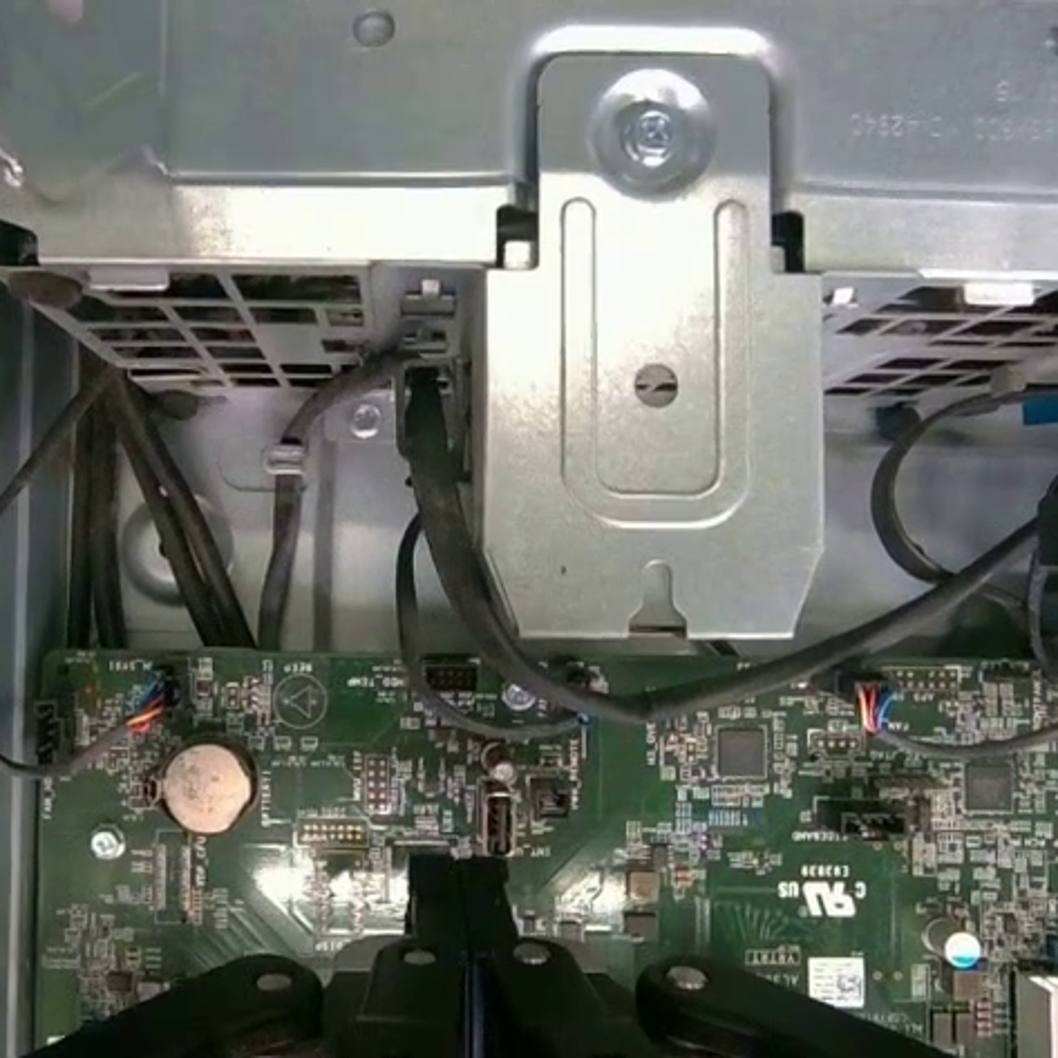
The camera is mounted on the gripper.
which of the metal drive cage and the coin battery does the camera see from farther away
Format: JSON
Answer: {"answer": "coin battery"}
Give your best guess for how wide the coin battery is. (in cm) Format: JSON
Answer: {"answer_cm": 2}
